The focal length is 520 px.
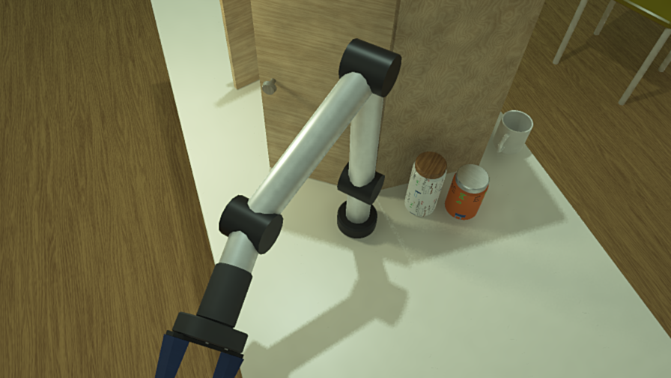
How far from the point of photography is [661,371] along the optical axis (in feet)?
3.137

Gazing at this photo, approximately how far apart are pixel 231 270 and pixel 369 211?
1.390ft

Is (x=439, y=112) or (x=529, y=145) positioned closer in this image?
(x=439, y=112)

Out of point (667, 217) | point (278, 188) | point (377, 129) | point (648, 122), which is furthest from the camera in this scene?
point (648, 122)

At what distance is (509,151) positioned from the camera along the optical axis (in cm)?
125.4

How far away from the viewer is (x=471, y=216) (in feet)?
3.706

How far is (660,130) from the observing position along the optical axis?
7.866 feet

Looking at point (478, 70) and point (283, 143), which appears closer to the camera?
point (478, 70)

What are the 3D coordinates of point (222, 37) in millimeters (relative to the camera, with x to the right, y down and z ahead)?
(-325, -435, 1491)

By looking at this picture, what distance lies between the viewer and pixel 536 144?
232.1cm

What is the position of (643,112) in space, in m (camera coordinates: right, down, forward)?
(1.467, -0.362, 2.462)

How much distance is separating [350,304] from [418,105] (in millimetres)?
409

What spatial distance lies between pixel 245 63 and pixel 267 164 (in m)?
0.289

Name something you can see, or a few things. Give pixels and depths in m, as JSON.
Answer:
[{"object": "mug", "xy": [509, 137], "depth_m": 1.219}, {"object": "jar", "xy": [425, 183], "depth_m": 1.044}]

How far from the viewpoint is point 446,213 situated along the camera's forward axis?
115.1 cm

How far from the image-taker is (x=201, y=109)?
4.324 ft

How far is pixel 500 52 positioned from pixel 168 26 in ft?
3.279

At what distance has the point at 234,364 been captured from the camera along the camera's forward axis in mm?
731
